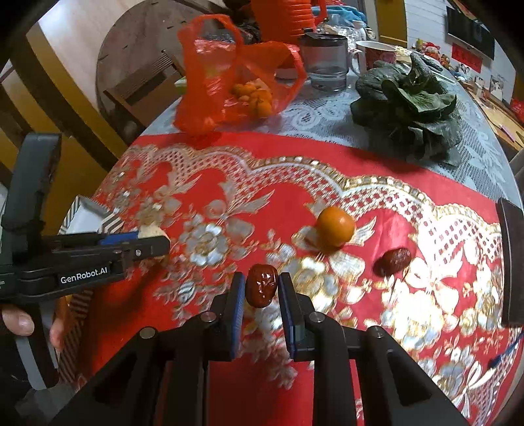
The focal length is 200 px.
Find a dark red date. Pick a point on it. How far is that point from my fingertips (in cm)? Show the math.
Where the fingertips would meet: at (260, 281), depth ~ 12.9 cm
Dark red date: at (261, 283), depth ~ 11.6 cm
Forward = object depth - fingertip depth = 11.6 - 12.9 = -1.3 cm
Right of the fingertips ~ 0.0 cm
Down from the fingertips ~ -0.3 cm
Straight-line distance = sqrt(forward**2 + right**2 + down**2) = sqrt((-1.3)**2 + 0.0**2 + (-0.3)**2) = 1.3 cm
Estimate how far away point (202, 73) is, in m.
0.181
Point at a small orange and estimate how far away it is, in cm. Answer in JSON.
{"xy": [335, 225], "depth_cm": 14.4}
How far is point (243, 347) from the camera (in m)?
0.144
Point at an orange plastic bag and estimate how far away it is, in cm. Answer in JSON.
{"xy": [215, 65], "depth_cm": 17.9}
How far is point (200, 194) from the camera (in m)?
0.237
